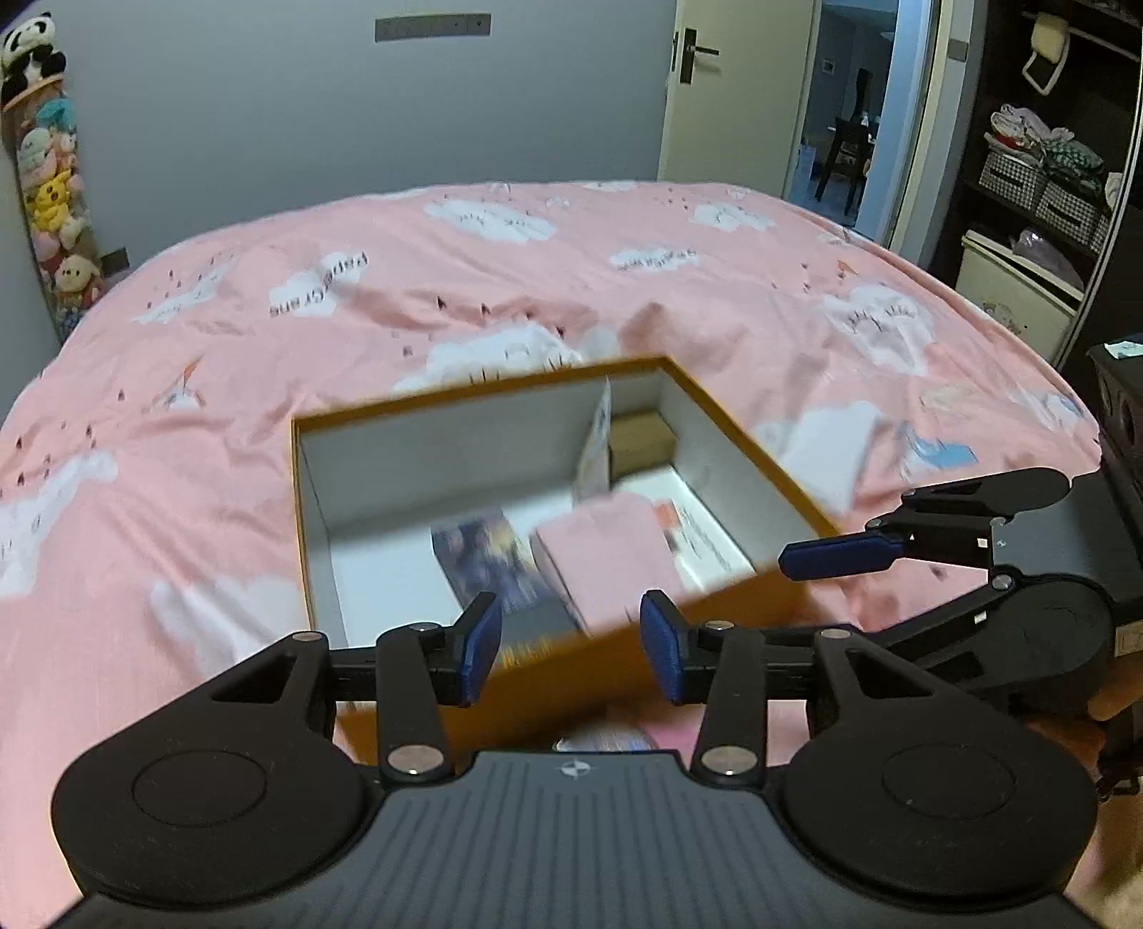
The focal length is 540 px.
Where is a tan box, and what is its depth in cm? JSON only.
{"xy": [640, 440], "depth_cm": 43.2}
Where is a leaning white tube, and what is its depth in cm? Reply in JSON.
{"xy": [597, 451], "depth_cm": 39.1}
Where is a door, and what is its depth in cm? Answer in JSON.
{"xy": [736, 93], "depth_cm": 183.4}
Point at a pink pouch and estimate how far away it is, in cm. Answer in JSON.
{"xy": [608, 562], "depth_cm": 35.5}
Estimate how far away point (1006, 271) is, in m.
1.439
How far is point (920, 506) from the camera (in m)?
0.197
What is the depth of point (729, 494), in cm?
39.3
